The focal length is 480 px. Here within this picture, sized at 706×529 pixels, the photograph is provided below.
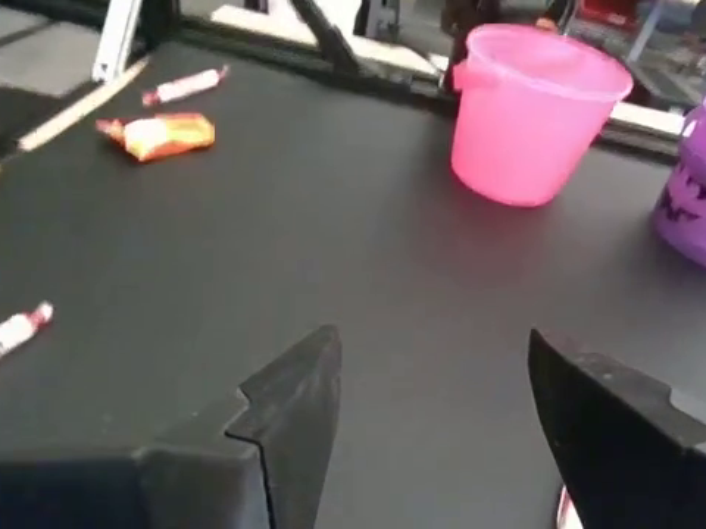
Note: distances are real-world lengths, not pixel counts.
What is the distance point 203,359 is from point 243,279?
0.066 meters

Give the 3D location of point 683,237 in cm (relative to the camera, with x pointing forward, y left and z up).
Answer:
(40.7, -30.0, 2.5)

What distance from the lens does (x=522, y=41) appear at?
44.3 centimetres

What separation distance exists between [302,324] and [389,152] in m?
0.239

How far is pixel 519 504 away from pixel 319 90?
467mm

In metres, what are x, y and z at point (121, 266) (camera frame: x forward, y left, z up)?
(0.315, 0.146, -0.001)

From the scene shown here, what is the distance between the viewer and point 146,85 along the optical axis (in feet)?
1.633

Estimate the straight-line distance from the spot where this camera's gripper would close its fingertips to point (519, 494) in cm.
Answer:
17.3

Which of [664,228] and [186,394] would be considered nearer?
[186,394]

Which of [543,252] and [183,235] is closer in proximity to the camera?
[183,235]

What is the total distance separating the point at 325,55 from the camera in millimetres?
559

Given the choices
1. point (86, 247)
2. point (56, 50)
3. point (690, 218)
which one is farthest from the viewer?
point (56, 50)

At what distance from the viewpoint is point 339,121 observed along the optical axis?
1.654 feet

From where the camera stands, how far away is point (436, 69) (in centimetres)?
60.7

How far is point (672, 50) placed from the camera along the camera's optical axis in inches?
111.23

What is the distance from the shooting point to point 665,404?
67 millimetres

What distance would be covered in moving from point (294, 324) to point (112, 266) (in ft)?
0.401

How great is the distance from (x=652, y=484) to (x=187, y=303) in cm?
27.8

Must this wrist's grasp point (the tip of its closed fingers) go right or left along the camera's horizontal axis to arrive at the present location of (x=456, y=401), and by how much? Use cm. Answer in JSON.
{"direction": "right", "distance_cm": 4.1}

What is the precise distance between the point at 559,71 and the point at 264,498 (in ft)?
1.610

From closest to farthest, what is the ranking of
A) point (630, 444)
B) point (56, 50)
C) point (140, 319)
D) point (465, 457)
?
point (630, 444), point (465, 457), point (140, 319), point (56, 50)

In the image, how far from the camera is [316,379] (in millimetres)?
85

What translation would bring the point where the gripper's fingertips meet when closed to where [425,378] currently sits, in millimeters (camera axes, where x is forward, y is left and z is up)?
(173, -24, -48)

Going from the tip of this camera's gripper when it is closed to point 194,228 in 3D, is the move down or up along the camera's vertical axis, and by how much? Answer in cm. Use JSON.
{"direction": "up", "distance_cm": 4.5}

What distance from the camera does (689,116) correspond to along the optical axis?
0.405 metres

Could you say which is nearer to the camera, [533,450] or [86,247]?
[533,450]

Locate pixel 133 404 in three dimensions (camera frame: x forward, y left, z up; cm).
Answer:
(24.7, 10.9, -7.0)
